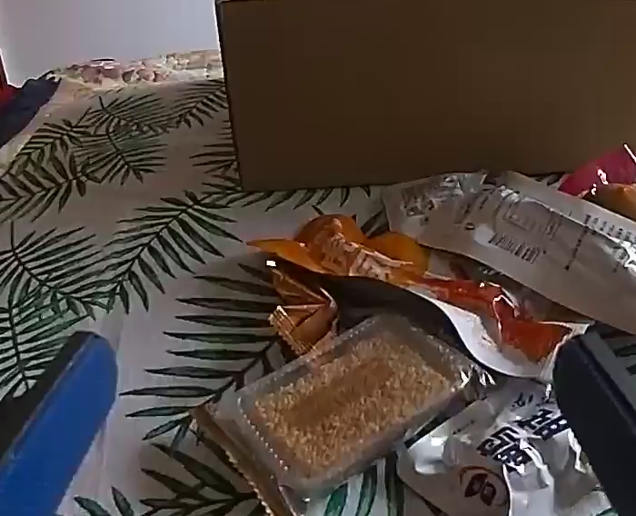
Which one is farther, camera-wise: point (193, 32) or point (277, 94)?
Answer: Point (193, 32).
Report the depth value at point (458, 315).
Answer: About 8.7 in.
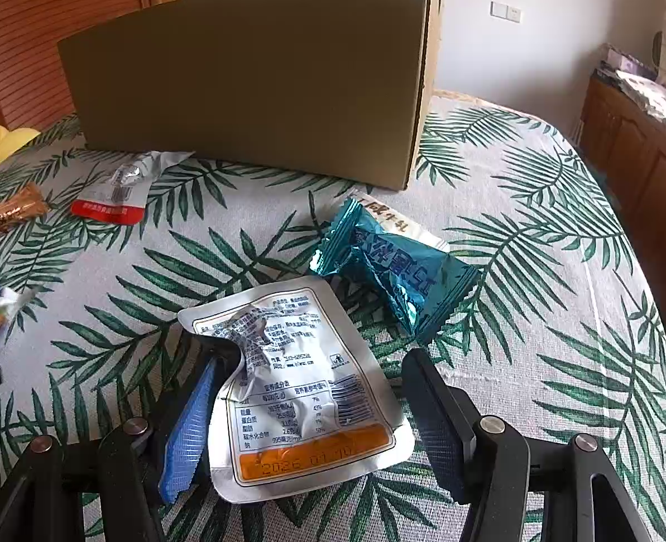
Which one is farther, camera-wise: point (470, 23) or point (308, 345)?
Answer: Point (470, 23).
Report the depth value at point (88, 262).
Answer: About 6.2 in.
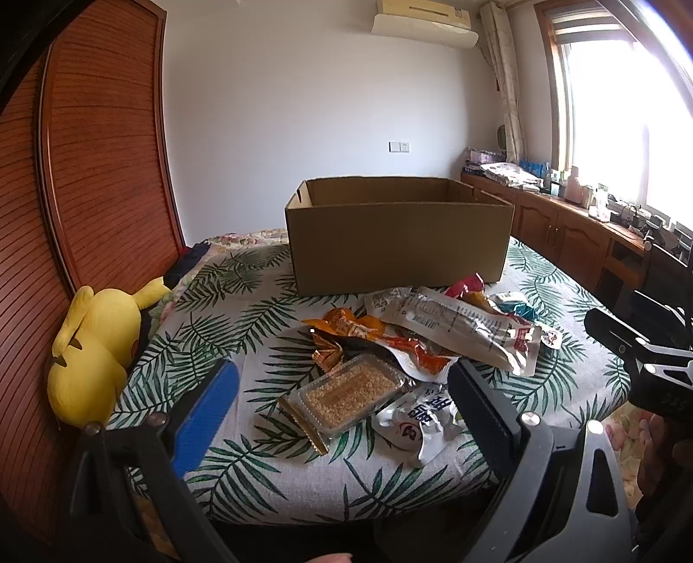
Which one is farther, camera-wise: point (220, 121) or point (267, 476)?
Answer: Point (220, 121).
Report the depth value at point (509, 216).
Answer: About 11.9 in.
